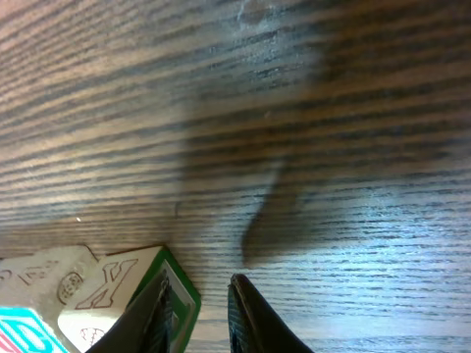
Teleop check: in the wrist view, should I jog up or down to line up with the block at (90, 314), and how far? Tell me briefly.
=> 0.6 centimeters down.
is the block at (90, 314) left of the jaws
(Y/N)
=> Y
